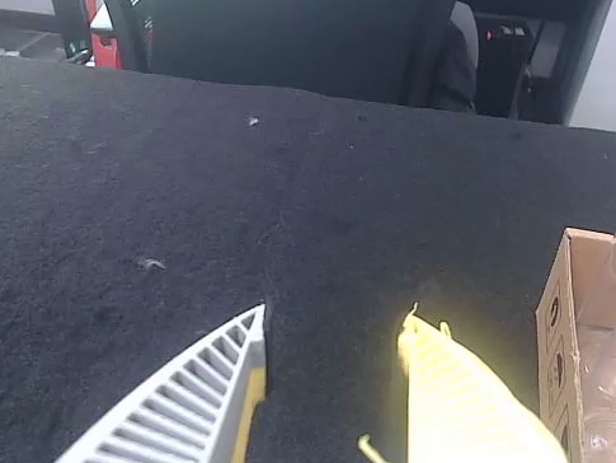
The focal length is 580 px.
pixel [34, 280] depth value - 30.8 cm
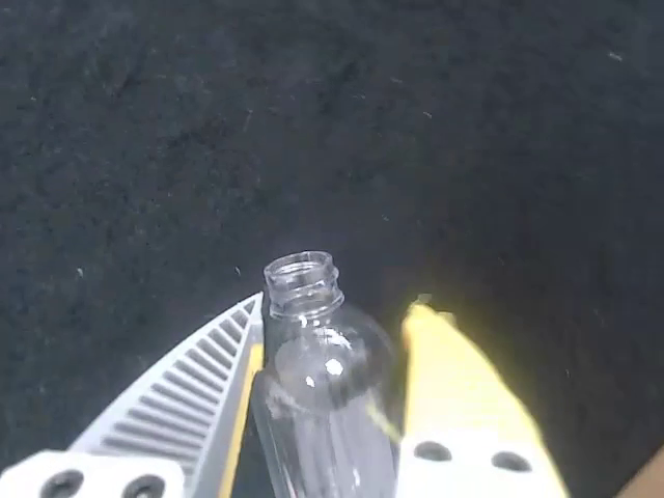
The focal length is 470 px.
pixel [552, 274] depth value - 17.4 cm
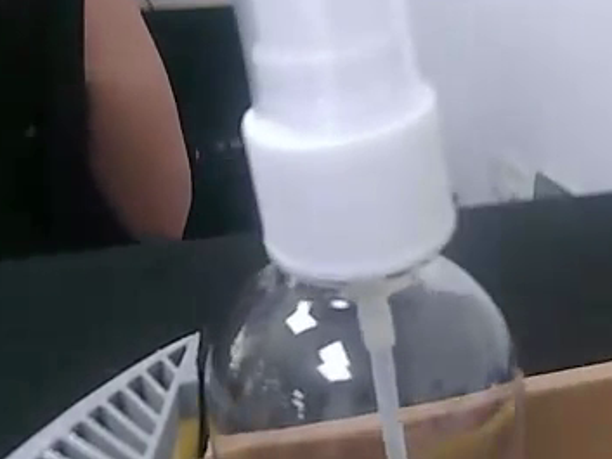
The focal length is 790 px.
pixel [332, 349] depth value - 10.6 cm
